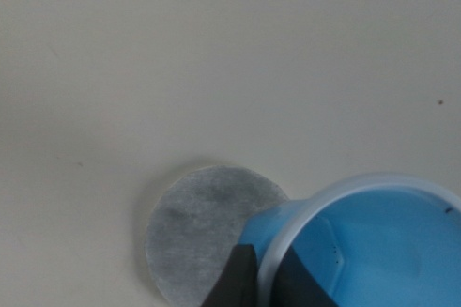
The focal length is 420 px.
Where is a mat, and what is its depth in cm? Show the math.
Pixel: (195, 230)
Edges: (154, 283), (248, 169)
Span in the image = √((248 - 154)² + (283 - 169)²) = 148 px
True span ≈ 8.3 cm
Distance = focal length · true span / span in the image = 420 · 8.3 / 148 = 23.6 cm
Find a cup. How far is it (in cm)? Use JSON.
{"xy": [403, 253], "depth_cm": 17.0}
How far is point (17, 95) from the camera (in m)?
0.235
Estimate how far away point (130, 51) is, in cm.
24.9
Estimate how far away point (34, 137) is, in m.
0.234
